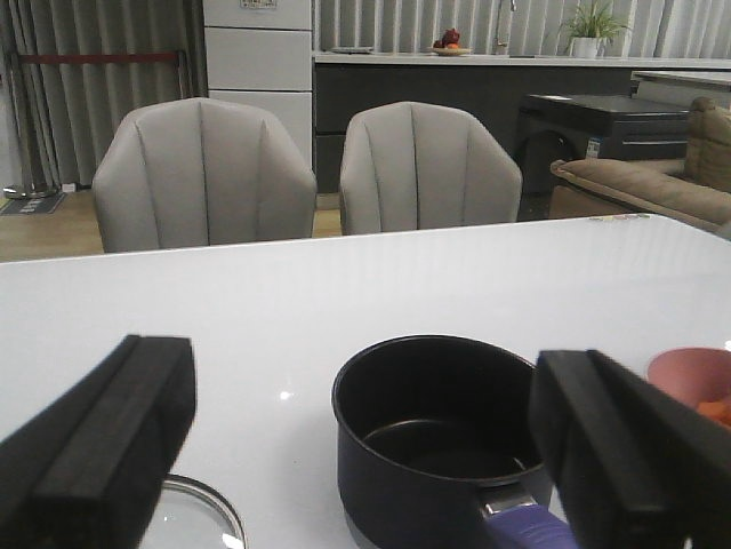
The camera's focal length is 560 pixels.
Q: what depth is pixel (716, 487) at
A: I'd estimate 67 mm.
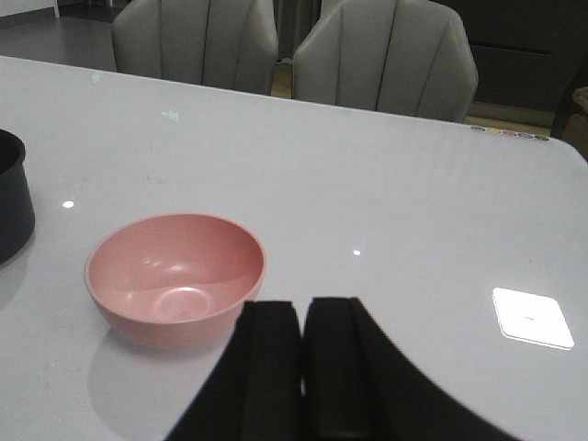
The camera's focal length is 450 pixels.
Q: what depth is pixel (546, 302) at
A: I'd estimate 437 mm.
